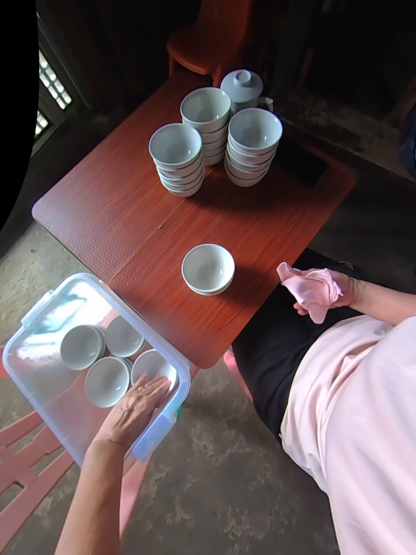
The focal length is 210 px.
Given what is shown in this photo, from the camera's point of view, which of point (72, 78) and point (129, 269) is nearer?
point (129, 269)

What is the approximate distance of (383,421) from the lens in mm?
193

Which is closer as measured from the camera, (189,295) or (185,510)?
(189,295)

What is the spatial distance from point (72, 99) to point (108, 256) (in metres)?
1.089

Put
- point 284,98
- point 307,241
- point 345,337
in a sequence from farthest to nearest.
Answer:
1. point 284,98
2. point 307,241
3. point 345,337

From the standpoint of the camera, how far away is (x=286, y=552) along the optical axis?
0.729 metres

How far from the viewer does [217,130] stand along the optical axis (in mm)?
395

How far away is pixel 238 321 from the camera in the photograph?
0.432m

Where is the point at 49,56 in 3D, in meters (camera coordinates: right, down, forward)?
(-0.686, -0.956, 0.889)

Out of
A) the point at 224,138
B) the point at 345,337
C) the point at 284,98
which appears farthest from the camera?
the point at 284,98

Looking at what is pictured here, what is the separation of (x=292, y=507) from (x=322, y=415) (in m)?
0.770

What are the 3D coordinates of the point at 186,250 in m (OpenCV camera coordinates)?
(-0.048, -0.062, 0.470)

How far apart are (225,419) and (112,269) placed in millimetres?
785

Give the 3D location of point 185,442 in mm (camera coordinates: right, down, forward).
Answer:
(-91, 675, 844)

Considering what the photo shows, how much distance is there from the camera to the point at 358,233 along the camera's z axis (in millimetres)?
993

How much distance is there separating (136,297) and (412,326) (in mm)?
454

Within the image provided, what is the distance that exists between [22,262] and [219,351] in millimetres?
1149

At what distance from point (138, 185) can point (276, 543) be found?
127.6 centimetres

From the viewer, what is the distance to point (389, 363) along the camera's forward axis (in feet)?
0.772

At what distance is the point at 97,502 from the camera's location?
0.252 metres

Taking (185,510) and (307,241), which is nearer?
(307,241)

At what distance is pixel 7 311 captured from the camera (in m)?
0.982

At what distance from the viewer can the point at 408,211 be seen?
0.901 meters
